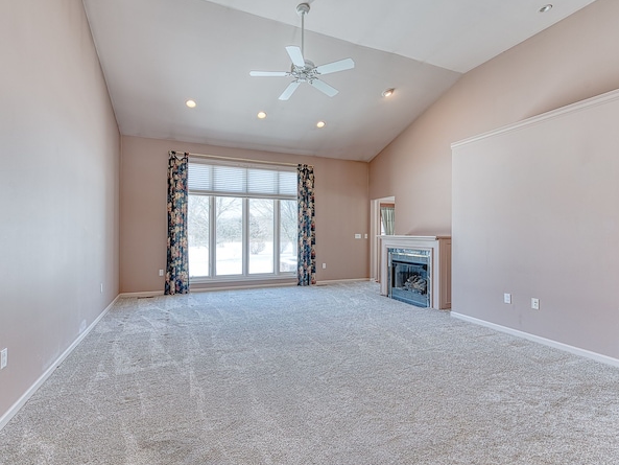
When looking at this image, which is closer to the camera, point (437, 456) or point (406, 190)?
point (437, 456)

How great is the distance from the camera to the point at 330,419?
7.05ft

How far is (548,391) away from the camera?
2594 millimetres

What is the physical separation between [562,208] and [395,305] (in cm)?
276

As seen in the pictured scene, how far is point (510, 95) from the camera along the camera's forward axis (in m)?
4.92

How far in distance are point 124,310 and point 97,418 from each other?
3.20 metres

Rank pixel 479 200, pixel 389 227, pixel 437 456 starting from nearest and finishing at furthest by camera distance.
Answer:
pixel 437 456 < pixel 479 200 < pixel 389 227

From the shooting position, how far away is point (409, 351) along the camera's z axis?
342 centimetres

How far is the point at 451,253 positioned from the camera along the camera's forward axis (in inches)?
201

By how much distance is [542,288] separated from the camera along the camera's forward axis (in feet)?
12.3

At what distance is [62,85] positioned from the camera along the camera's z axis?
302 centimetres

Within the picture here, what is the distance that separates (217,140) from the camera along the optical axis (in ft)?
21.6

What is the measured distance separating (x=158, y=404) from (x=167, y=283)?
14.2 ft

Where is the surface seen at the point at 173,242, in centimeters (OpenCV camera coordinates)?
(-261, 20, 625)

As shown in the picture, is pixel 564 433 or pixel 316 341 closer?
pixel 564 433

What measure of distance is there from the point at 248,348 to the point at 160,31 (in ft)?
13.1

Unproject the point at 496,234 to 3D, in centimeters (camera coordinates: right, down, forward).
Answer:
(237, 2, 427)

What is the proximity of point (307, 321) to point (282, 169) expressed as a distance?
3906 millimetres

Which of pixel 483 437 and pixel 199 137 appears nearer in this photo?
pixel 483 437

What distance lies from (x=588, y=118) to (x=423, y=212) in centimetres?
342

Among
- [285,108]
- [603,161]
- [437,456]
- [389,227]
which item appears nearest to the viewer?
[437,456]

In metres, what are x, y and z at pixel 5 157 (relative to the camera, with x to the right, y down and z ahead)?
(-1.93, -0.48, 2.04)

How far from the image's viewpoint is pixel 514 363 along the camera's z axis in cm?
316
